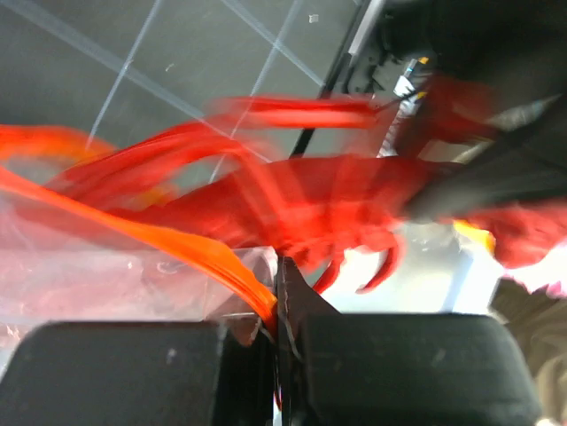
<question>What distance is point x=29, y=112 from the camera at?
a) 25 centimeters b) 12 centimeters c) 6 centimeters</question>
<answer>a</answer>
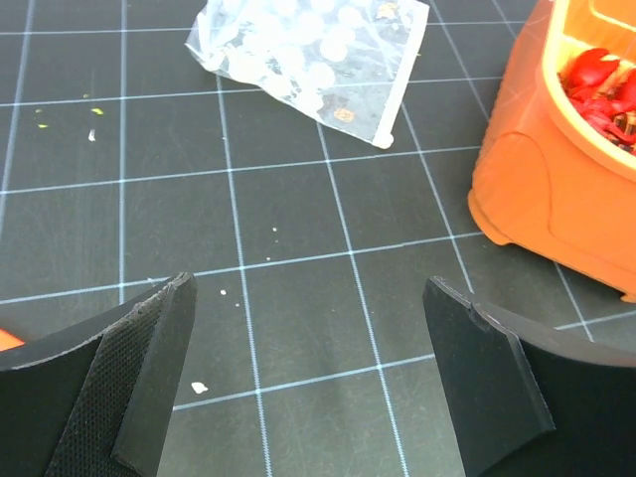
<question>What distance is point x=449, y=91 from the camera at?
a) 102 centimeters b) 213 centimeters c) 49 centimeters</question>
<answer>c</answer>
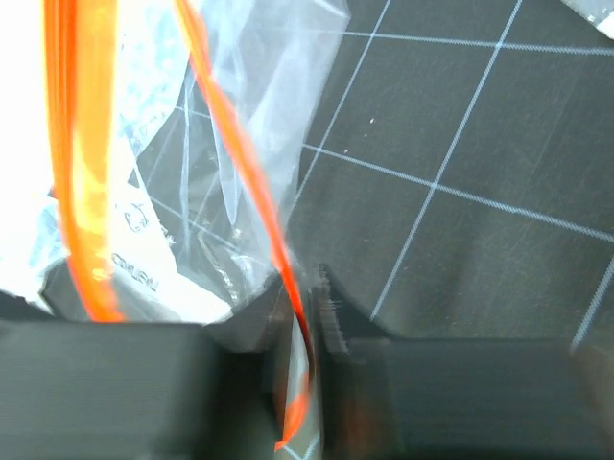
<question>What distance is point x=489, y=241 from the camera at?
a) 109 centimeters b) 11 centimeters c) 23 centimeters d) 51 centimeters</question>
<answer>c</answer>
